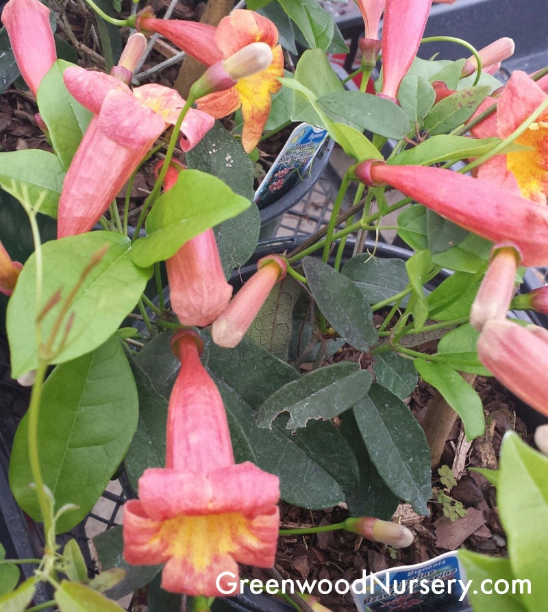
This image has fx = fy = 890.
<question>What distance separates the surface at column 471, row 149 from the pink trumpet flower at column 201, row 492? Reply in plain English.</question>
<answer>My estimate is 9.9 cm.</answer>
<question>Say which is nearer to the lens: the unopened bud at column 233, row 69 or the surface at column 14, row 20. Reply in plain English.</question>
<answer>The unopened bud at column 233, row 69.</answer>
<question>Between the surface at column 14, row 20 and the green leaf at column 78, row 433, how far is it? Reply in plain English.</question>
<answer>I get 10.7 cm.</answer>
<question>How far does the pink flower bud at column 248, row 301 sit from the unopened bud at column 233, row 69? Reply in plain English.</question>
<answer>They're about 5.2 cm apart.</answer>
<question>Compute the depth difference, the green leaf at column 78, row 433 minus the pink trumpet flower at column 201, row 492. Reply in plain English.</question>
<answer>Close to 3.3 cm.</answer>
